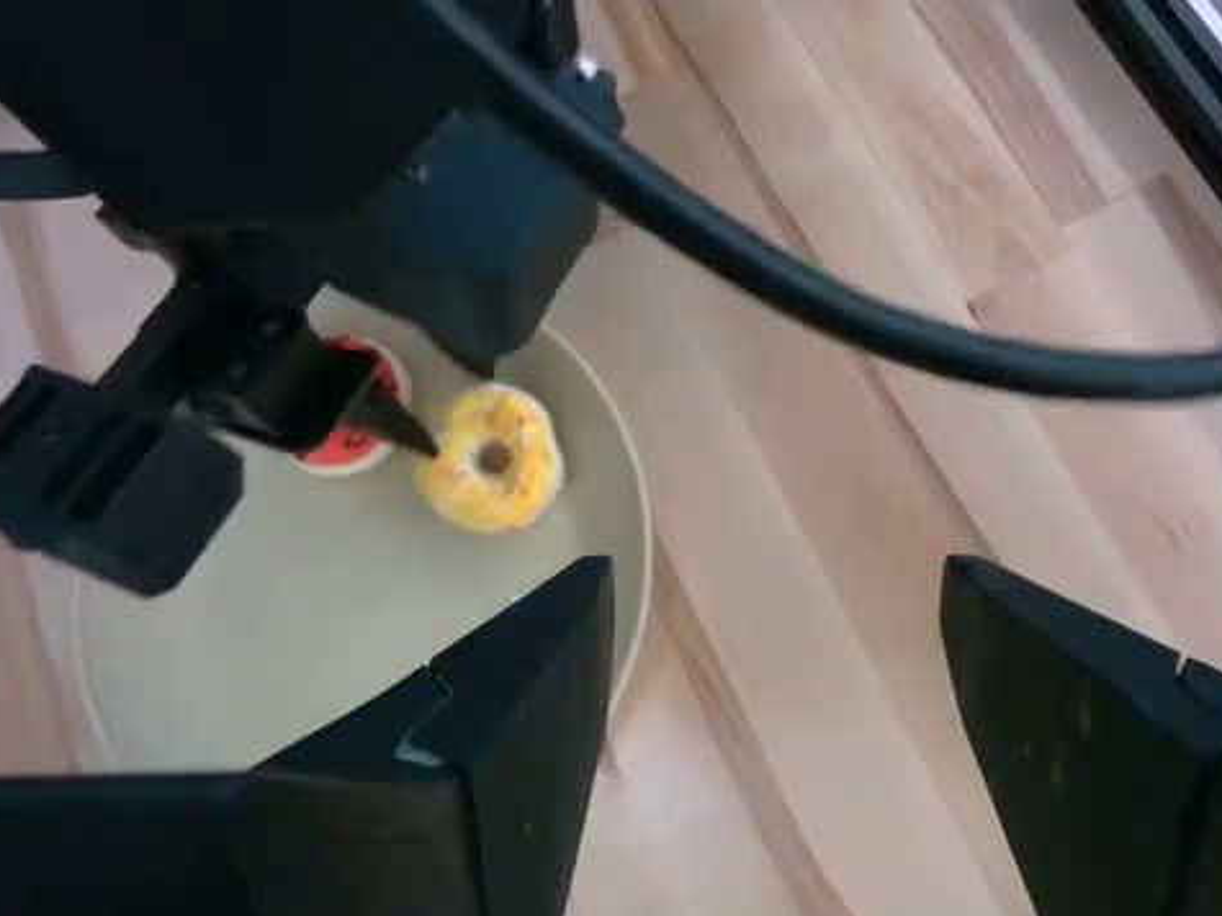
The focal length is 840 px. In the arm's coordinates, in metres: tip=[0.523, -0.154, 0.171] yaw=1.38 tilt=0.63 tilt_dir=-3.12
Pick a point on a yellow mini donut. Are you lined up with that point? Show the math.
Yellow mini donut: pixel (495, 477)
Where the gripper would land if lowered vertically: (831, 654)
Gap right in the picture ≈ -0.109 m
Gap up in the picture ≈ 0.056 m
Picture right, in the arm's axes = (cos(yaw), sin(yaw)) = (cos(1.38), sin(1.38)) = (0.190, 0.982)
Picture up, in the arm's axes = (-sin(yaw), cos(yaw)) = (-0.982, 0.190)
Move = gap right × picture right + gap up × picture up = -0.109 × (0.190, 0.982) + 0.056 × (-0.982, 0.190) = (-0.076, -0.096) m
New position = tip + move = (0.523, -0.154) + (-0.076, -0.096) = (0.447, -0.250) m
Length of the move = √((-0.076)² + (-0.096)²) = 0.122 m
Lined up (within 0.02 m)? 0.122 ≥ 0.02, so no
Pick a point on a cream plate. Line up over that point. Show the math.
Cream plate: pixel (340, 582)
Where the gripper would land if lowered vertically: (831, 654)
Gap right in the picture ≈ -0.169 m
Gap up in the picture ≈ 0.023 m
Picture right, in the arm's axes = (cos(yaw), sin(yaw)) = (cos(1.38), sin(1.38)) = (0.190, 0.982)
Picture up, in the arm's axes = (-sin(yaw), cos(yaw)) = (-0.982, 0.190)
Move = gap right × picture right + gap up × picture up = -0.169 × (0.190, 0.982) + 0.023 × (-0.982, 0.190) = (-0.055, -0.162) m
New position = tip + move = (0.523, -0.154) + (-0.055, -0.162) = (0.468, -0.316) m
Length of the move = √((-0.055)² + (-0.162)²) = 0.171 m
Lined up to begin with (within 0.02 m)? 0.171 ≥ 0.02, so no
